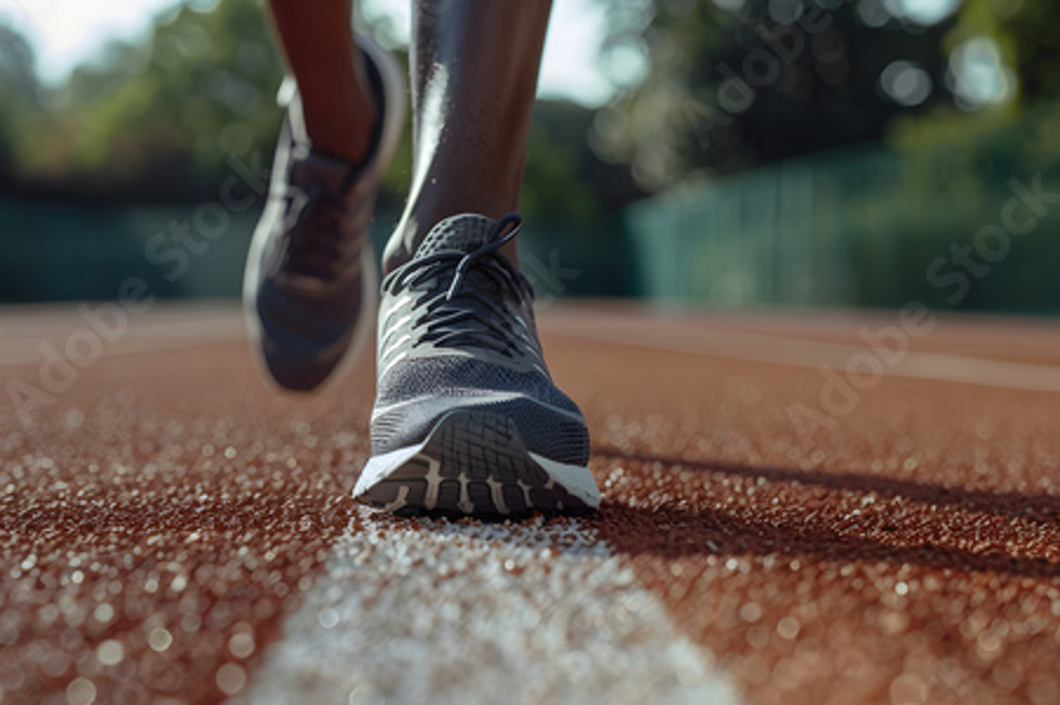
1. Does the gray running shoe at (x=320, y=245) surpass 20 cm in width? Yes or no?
no
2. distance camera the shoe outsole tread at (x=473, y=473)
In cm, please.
about 71.3 cm
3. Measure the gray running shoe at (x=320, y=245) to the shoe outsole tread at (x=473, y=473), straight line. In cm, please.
about 50.0 cm
